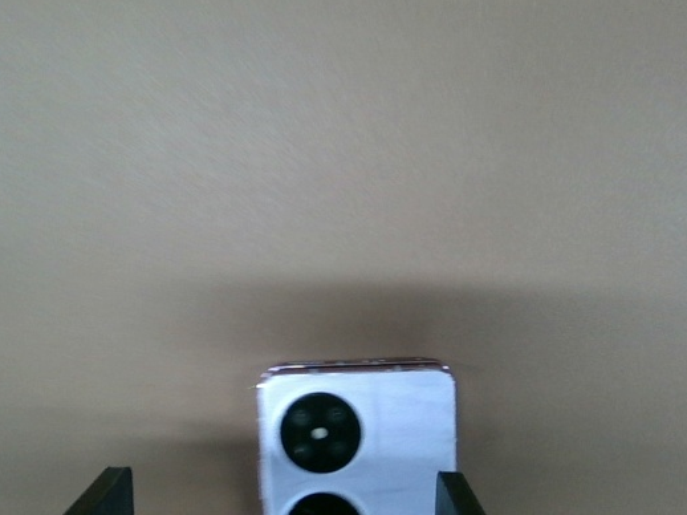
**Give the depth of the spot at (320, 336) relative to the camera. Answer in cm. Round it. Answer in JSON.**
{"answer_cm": 20}

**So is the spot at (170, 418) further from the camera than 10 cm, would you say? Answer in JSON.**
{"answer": true}

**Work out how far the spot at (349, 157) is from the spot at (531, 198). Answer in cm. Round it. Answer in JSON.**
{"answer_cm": 7}

